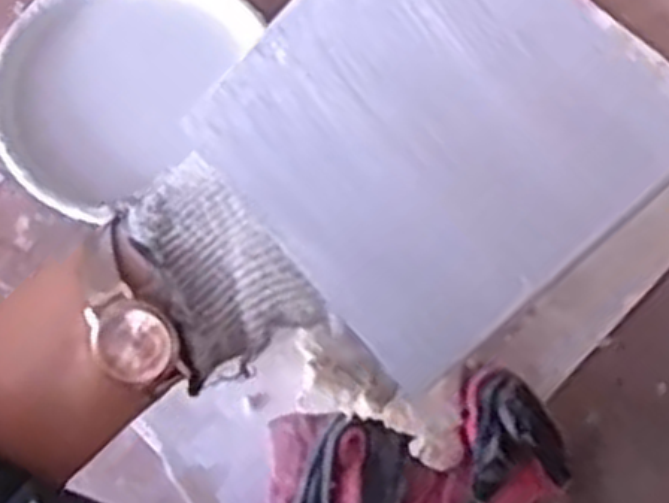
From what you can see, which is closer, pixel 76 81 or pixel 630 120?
pixel 630 120

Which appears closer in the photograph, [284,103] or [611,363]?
[284,103]

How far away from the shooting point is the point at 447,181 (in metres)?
0.331

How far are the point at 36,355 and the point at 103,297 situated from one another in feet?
0.094

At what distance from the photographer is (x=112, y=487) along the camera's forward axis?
640mm

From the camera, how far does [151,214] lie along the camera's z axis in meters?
0.356

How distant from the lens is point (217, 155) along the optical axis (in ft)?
1.145

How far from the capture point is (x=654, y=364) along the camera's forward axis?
2.239 ft

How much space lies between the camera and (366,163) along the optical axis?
1.108ft

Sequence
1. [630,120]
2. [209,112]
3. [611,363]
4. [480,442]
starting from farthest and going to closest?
[611,363]
[480,442]
[209,112]
[630,120]

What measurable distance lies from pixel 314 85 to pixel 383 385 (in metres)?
0.308

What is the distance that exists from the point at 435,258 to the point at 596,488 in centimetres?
36.9

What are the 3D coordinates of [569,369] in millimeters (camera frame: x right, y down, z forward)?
(137, 69, 678)

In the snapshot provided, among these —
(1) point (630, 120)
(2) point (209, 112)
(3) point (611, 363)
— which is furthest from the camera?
(3) point (611, 363)

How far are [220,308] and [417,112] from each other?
84 millimetres

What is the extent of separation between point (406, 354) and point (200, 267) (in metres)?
0.069

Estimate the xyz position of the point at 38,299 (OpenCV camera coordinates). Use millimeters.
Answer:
(-95, 15, 360)

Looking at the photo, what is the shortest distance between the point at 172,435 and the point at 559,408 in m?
0.224

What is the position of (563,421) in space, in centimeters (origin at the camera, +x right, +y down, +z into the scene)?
(13.2, 9.8, 66.8)

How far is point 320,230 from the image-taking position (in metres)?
0.342

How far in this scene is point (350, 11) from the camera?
0.332m

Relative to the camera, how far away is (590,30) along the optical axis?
0.318 m
